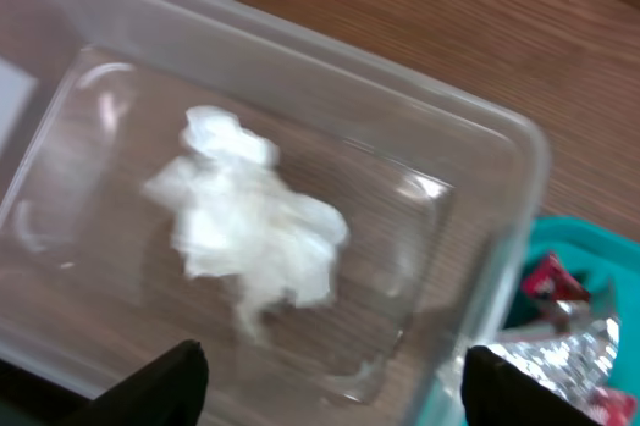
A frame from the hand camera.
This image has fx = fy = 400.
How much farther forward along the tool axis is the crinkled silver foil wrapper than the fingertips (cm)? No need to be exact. 9 cm
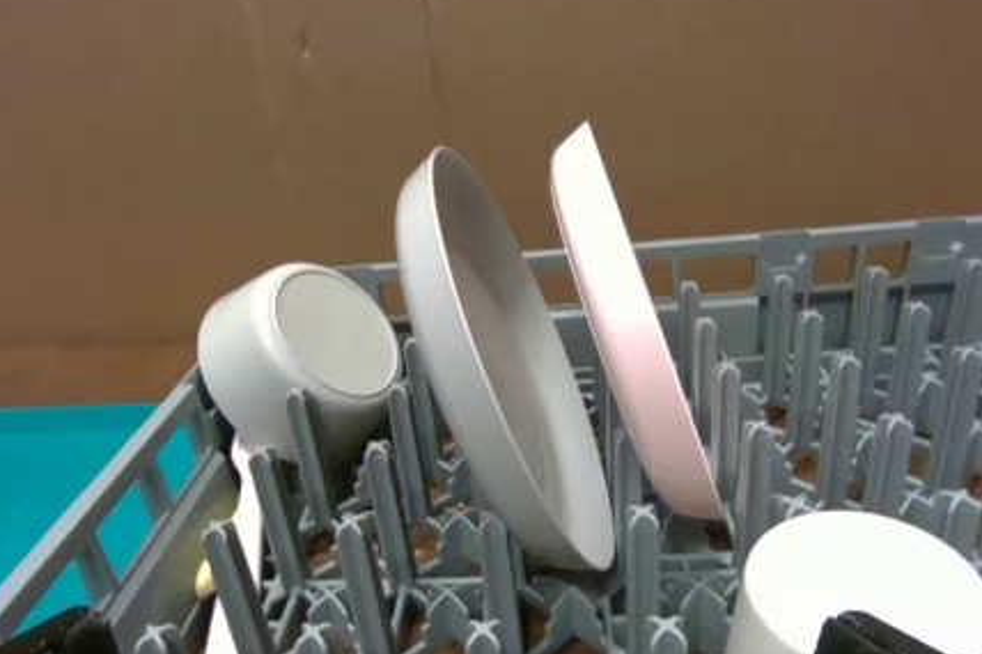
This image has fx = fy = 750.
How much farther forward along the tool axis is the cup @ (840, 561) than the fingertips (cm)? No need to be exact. 8 cm
